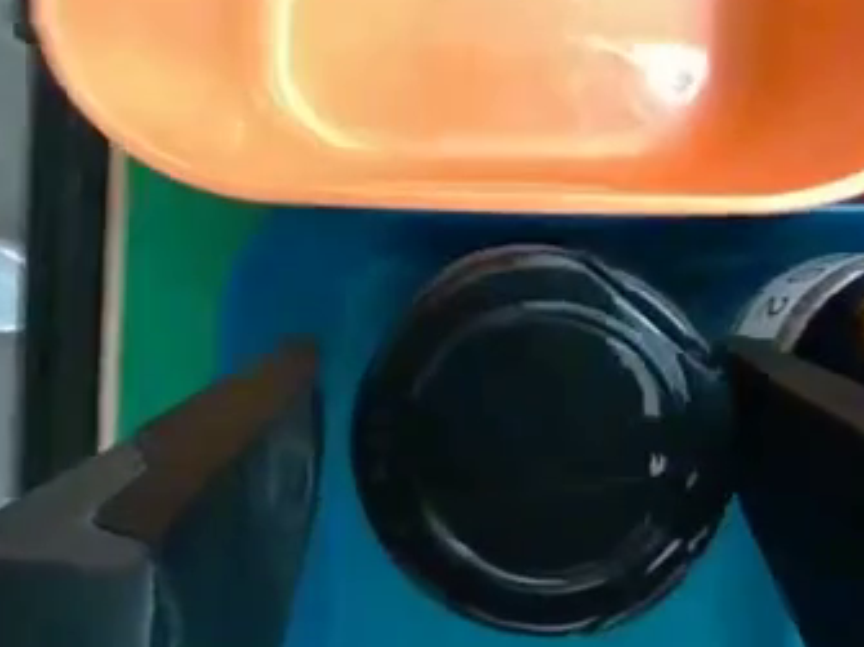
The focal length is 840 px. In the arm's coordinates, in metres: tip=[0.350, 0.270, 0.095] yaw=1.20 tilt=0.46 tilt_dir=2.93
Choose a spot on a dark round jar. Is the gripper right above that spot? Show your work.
Dark round jar: pixel (542, 442)
Spot straight below the gripper: (530, 367)
Error right in the image ≈ 0.002 m
Error up in the image ≈ -0.007 m
Image right, in the arm's axes = (cos(yaw), sin(yaw)) = (cos(1.20), sin(1.20)) = (0.362, 0.932)
Image up, in the arm's axes = (-sin(yaw), cos(yaw)) = (-0.932, 0.362)
Move = error right × image right + error up × image up = 0.002 × (0.362, 0.932) + (-0.007) × (-0.932, 0.362) = (0.007, -0.001) m
Target = tip + move = (0.350, 0.270) + (0.007, -0.001) = (0.357, 0.269) m
Length of the move = √(0.007² + (-0.001)²) = 0.007 m
Lined up (within 0.02 m)? 0.007 < 0.02, so yes
